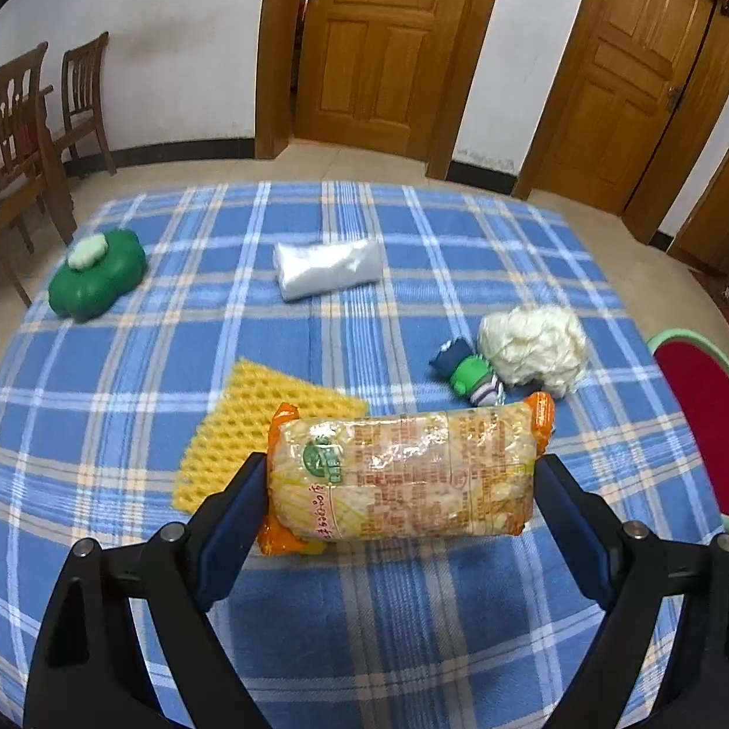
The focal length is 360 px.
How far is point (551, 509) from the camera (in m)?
0.094
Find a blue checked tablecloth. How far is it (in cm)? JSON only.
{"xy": [354, 615], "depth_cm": 12.9}
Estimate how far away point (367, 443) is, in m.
0.107
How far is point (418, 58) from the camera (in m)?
1.281
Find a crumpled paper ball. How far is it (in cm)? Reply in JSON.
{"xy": [534, 347], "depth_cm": 19.2}
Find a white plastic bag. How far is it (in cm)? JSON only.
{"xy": [328, 269], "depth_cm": 22.7}
